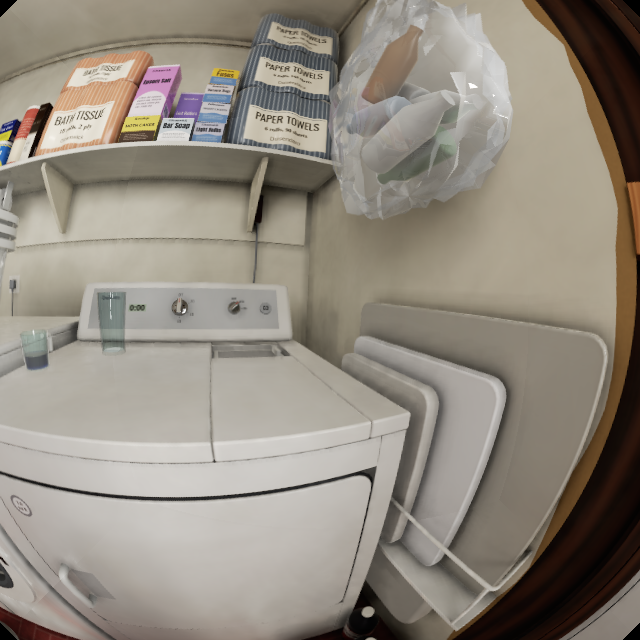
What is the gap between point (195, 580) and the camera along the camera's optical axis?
0.816ft

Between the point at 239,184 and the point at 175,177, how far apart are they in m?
0.271

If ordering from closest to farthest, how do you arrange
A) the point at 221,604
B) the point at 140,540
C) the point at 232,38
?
the point at 140,540 → the point at 221,604 → the point at 232,38

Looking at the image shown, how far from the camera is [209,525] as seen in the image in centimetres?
25.3

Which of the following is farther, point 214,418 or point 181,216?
point 181,216

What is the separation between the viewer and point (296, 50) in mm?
680

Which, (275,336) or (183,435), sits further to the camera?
(275,336)

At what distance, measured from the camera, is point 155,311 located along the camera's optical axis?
0.690 metres

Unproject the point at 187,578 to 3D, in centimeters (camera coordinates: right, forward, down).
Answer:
(-21.5, 24.3, 41.9)

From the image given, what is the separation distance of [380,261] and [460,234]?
25.6cm

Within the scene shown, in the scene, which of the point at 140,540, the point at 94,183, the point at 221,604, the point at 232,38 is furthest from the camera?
the point at 232,38

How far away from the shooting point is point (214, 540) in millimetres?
257

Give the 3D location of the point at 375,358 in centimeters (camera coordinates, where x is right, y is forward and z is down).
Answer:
(12.0, 56.0, 8.3)

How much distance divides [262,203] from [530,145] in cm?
94.2

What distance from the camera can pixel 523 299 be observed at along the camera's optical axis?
1.005 feet

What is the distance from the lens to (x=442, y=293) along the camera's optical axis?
1.518 ft

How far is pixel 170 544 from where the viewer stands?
23.2cm

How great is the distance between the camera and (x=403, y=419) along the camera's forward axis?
0.345 metres

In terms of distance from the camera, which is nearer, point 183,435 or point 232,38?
point 183,435

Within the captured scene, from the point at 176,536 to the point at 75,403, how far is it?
0.234 m

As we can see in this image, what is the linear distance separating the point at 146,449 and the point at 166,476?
0.145ft

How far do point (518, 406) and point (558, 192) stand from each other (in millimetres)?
303

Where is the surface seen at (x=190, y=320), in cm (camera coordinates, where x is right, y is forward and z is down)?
(-38.4, 72.5, 0.1)
